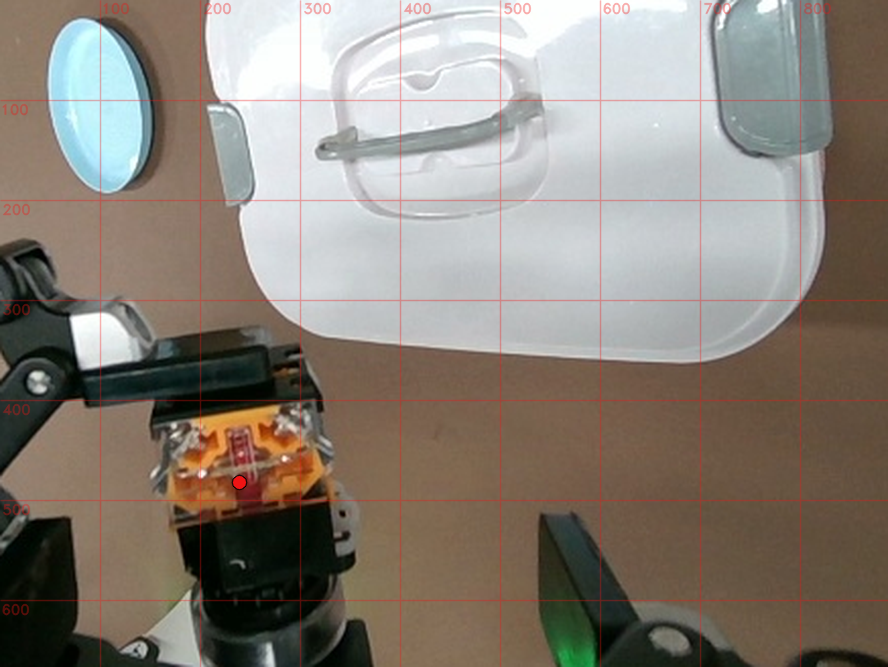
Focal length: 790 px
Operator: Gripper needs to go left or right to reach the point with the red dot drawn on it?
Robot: left
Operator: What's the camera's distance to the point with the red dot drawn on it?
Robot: about 0.155 metres
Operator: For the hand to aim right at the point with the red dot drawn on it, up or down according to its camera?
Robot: up
